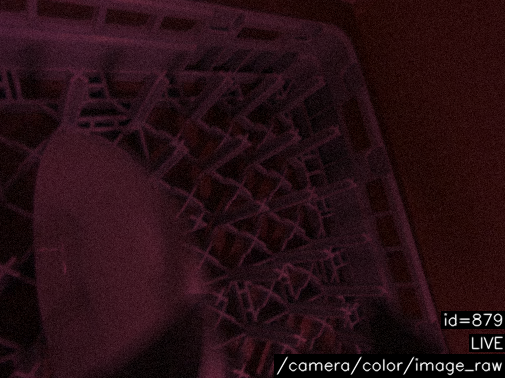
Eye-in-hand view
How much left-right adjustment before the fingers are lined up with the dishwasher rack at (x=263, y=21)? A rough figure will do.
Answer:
left: 2 cm
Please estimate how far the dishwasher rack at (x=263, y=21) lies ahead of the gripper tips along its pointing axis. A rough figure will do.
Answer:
28 cm
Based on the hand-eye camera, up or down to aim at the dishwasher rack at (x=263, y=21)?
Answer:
up
